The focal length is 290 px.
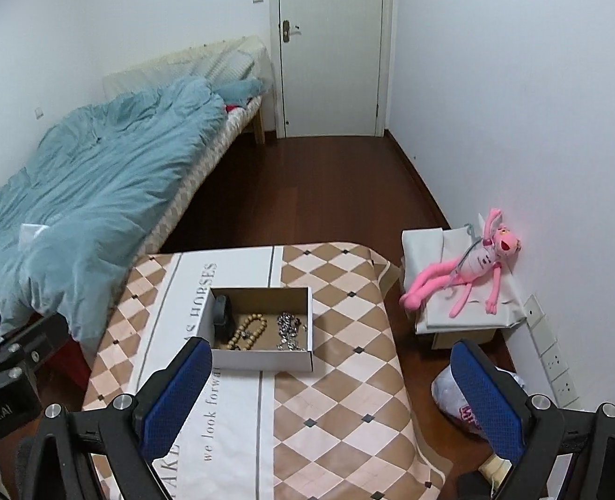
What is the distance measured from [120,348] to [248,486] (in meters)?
0.35

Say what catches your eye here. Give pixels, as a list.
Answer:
- plastic bag [462, 400]

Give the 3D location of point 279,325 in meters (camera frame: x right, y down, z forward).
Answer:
(-0.050, 0.132, 0.494)

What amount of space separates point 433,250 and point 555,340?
53.8 centimetres

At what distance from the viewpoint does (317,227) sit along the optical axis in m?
1.43

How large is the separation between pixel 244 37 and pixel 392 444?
2444mm

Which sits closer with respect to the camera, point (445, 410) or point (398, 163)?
point (445, 410)

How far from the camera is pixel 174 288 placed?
1.870 ft

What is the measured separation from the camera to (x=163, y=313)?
0.52 m

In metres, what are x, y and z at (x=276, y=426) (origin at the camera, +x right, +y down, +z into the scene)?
(-0.049, 0.254, 0.361)

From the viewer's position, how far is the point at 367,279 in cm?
56.7

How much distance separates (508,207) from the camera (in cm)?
76.1

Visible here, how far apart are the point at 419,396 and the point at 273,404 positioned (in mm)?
588

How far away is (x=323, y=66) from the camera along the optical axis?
1.96m

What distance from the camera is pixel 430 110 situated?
131.6cm

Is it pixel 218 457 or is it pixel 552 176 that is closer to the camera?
pixel 218 457

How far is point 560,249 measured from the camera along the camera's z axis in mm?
525

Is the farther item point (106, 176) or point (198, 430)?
point (106, 176)
